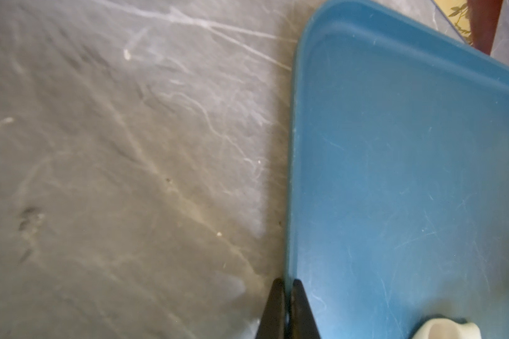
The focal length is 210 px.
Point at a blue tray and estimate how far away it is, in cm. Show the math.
Position in the image: (422, 128)
Opposite edges: (412, 334), (426, 27)
Size in the image = sqrt((426 - 412)^2 + (334 - 27)^2) = 307 px
Actual size: about 17.7 cm
Depth = focal length * actual size / size in the image = 210 * 17.7 / 307 = 12.1 cm
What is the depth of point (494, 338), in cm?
16.6
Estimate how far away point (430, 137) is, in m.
0.134
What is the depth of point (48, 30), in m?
0.065
